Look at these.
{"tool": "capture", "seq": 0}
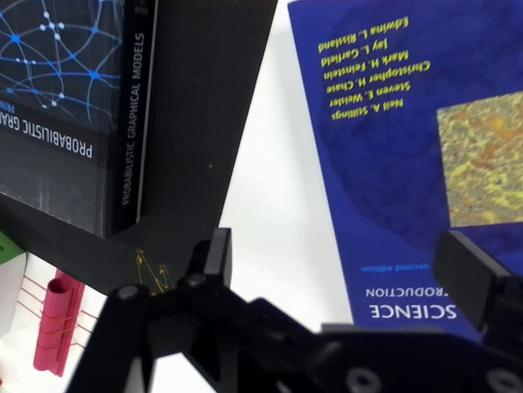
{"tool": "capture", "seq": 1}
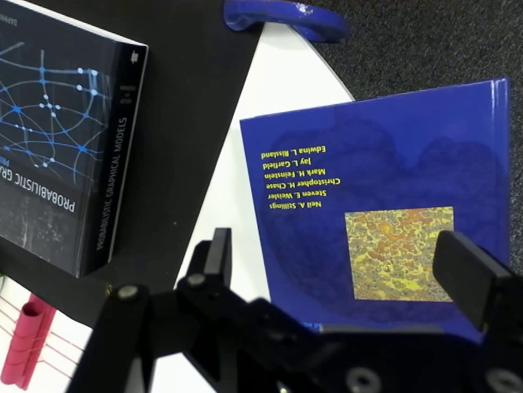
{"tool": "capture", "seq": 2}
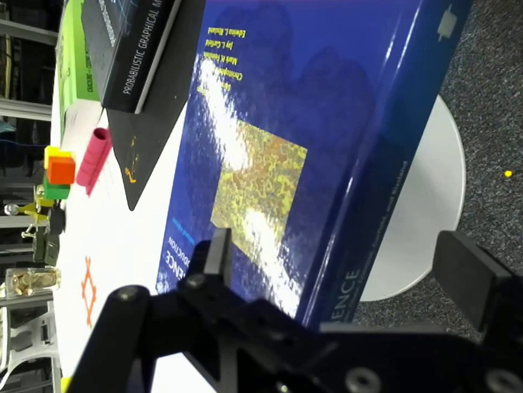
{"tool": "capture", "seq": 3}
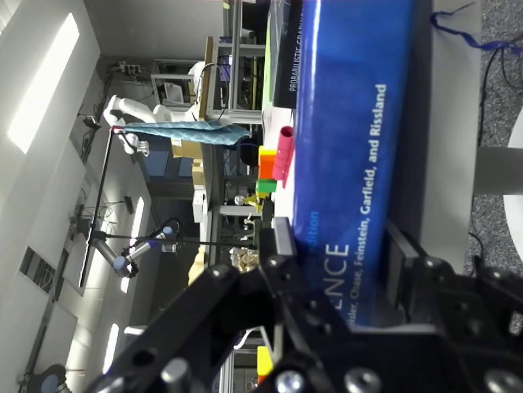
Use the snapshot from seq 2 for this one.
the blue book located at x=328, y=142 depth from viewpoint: 17.7 centimeters.
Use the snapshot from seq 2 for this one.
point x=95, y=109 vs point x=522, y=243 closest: Point x=95, y=109.
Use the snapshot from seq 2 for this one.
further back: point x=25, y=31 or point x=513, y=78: Point x=25, y=31.
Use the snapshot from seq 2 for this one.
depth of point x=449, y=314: 90.6 centimeters.
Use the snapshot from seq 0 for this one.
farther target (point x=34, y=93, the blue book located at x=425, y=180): Point x=34, y=93.
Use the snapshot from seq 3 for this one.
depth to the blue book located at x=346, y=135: 12.8 centimeters.
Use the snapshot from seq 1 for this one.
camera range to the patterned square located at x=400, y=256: 28.0 centimeters.
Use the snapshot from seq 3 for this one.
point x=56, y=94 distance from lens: 313.4 centimeters.
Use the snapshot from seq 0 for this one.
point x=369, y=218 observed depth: 25.2 centimeters.
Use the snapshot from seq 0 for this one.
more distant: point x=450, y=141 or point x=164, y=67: Point x=164, y=67.
